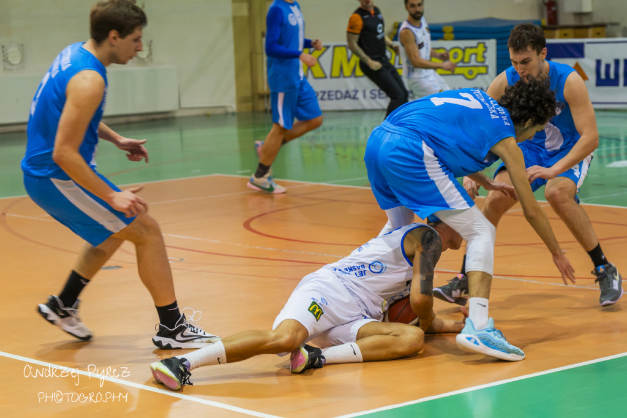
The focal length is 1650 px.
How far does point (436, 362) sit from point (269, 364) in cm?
81

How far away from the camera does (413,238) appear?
8.15 m

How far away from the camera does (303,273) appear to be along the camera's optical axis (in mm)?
11107

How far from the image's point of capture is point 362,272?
8.18 m

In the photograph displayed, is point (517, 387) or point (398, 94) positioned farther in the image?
point (398, 94)

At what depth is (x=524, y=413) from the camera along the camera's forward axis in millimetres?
6412

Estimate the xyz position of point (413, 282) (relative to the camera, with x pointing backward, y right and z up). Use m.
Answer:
(-7.96, 0.48, -0.35)

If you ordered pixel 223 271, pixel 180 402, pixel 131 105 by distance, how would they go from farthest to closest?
pixel 131 105
pixel 223 271
pixel 180 402

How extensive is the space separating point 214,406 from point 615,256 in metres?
5.50

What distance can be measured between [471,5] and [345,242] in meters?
30.1

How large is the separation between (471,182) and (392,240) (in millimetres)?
1568

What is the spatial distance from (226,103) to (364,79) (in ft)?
13.4

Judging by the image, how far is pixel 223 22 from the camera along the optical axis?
127 ft

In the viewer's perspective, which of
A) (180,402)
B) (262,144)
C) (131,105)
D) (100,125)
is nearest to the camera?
(180,402)

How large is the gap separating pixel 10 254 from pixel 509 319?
4.81m

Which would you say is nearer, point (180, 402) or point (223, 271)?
point (180, 402)

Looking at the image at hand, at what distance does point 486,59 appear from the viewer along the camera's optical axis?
118ft

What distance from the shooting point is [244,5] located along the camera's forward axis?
128ft

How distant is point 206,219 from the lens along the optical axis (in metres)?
15.1

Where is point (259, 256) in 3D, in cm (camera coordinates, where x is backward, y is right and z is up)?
(-1218, -40, -35)

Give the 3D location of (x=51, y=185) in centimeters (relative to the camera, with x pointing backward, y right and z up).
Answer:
(-797, -127, 11)

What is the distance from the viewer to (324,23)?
3942cm

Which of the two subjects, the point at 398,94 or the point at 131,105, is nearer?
the point at 398,94
